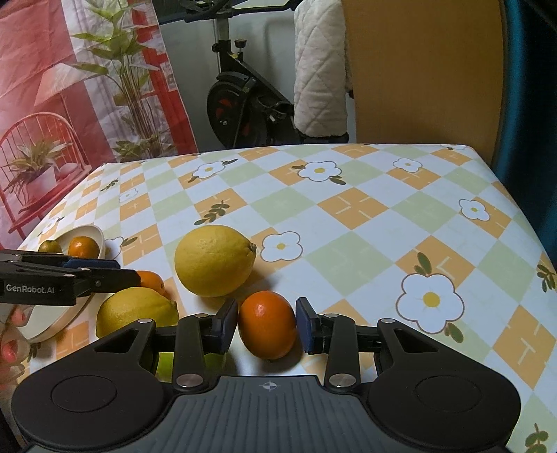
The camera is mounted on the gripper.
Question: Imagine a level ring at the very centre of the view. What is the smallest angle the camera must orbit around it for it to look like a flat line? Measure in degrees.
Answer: 39 deg

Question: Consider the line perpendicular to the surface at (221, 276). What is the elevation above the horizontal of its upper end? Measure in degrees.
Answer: 16 deg

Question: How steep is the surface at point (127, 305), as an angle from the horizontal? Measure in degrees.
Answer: 14 deg

